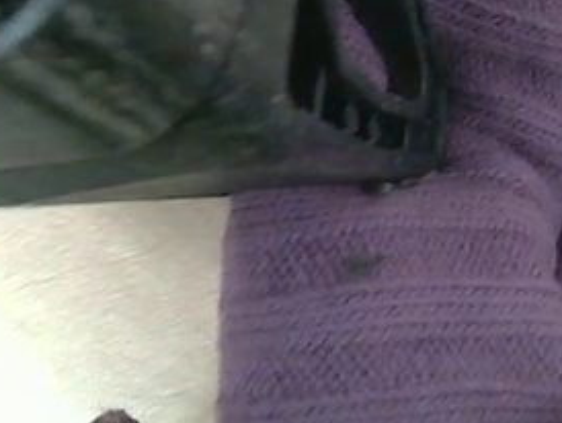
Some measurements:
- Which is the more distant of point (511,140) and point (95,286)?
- Point (95,286).
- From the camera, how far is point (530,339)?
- 90 mm.
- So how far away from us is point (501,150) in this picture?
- 100 mm.
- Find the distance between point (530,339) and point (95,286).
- 69 mm.
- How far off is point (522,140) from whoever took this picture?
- 101 mm.
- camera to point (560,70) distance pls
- 102 mm.
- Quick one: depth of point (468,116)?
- 102 mm.
